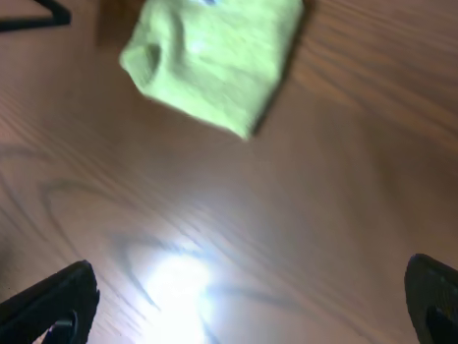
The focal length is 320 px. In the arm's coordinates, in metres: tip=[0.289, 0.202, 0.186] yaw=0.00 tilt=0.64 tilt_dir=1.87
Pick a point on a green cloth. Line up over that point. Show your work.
Green cloth: at (204, 53)
Going straight down, the gripper lands at: (290, 244)
Gap right in the picture ≈ -0.071 m
Gap up in the picture ≈ 0.169 m
Picture right, in the arm's axes = (cos(yaw), sin(yaw)) = (cos(0.00), sin(0.00)) = (1.000, 0.000)
Picture up, in the arm's axes = (-sin(yaw), cos(yaw)) = (0.000, 1.000)
Move = gap right × picture right + gap up × picture up = -0.071 × (1.000, 0.000) + 0.169 × (0.000, 1.000) = (-0.071, 0.169) m
Goal = tip + move = (0.289, 0.202) + (-0.071, 0.169) = (0.218, 0.371) m
Distance to move = √((-0.071)² + 0.169²) = 0.183 m
Lined up before the move (within 0.02 m)? 0.183 ≥ 0.02, so no
